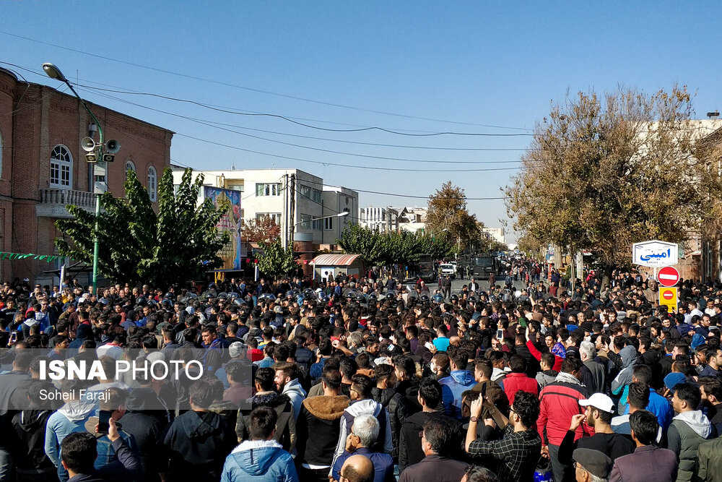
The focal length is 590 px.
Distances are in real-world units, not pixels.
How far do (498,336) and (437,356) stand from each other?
4007mm

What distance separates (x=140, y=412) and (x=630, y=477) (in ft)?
12.5

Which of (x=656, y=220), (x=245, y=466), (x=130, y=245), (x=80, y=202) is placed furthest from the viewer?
(x=80, y=202)

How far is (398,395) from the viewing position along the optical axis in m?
5.69

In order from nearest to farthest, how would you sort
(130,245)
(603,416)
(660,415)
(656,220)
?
(603,416), (660,415), (130,245), (656,220)

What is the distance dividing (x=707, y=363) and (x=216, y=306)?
31.6ft

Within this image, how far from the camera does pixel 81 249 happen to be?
65.9ft

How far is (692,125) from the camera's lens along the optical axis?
2492 centimetres

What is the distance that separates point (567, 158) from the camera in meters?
25.3

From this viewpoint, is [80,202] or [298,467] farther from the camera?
[80,202]

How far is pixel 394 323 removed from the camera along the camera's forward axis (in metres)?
11.3

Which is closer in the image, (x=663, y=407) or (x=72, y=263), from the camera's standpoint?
(x=663, y=407)

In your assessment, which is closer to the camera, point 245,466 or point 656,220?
point 245,466

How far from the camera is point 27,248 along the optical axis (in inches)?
1055

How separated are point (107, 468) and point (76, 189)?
29.3 m

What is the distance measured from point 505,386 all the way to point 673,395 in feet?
5.19

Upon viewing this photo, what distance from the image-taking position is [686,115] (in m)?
24.4

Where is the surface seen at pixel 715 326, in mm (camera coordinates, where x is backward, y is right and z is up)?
(-11414, 6920, -1676)

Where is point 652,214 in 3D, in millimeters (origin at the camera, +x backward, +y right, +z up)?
(-24500, 12195, 1118)

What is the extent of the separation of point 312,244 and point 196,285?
2286cm

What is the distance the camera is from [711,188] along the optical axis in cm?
2464

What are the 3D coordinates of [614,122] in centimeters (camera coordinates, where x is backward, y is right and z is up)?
(-2509, 1088, 508)

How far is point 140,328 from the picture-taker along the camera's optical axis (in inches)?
356
